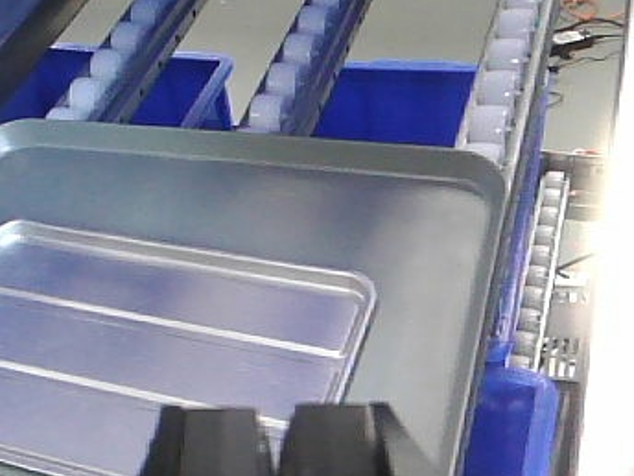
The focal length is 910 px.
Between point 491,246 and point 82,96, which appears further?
point 82,96

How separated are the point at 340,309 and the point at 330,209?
0.09 m

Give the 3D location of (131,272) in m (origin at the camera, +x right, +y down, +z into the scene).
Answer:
(-0.113, 0.021, 0.549)

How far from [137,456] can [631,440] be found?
0.744 ft

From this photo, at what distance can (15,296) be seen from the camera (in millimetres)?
548

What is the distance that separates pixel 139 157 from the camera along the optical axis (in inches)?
25.15

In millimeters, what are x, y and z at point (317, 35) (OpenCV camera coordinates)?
(1, -164, 736)

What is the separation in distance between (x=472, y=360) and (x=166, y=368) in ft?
0.54

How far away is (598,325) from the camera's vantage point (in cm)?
41.2

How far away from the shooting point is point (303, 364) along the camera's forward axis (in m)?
0.48

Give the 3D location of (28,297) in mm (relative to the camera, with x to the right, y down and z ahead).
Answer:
(-175, 36, 545)

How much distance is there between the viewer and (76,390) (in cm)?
48.8

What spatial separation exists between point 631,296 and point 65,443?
0.28 metres

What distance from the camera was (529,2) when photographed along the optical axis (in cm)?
64.9

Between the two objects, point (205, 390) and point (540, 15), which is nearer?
point (205, 390)

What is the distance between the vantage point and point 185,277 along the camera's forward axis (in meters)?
0.54

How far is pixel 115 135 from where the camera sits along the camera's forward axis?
0.64 m

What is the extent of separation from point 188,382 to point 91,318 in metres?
0.09

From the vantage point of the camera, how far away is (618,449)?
14.83 inches

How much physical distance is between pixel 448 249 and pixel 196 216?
166 millimetres
